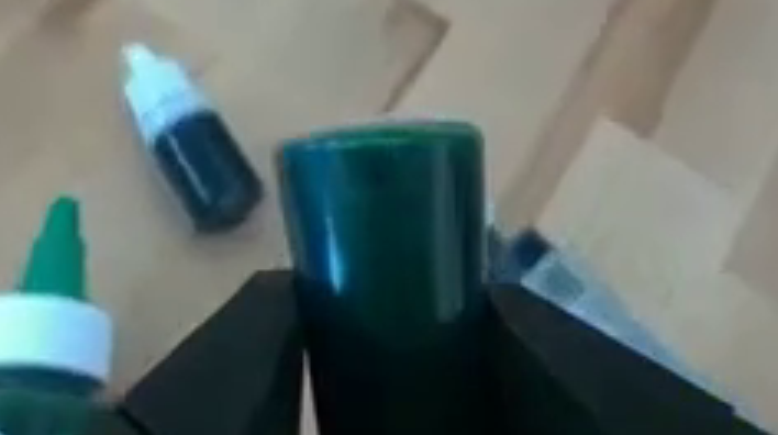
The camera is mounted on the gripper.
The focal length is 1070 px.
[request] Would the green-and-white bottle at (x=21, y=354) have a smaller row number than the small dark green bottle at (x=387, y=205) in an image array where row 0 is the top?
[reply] no
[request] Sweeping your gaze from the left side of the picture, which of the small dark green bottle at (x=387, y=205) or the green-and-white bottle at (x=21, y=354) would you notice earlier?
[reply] the green-and-white bottle
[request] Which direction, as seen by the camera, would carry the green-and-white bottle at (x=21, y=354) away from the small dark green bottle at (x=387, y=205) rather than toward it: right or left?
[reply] left
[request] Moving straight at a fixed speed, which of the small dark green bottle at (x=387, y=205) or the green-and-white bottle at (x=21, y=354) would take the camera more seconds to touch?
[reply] the green-and-white bottle
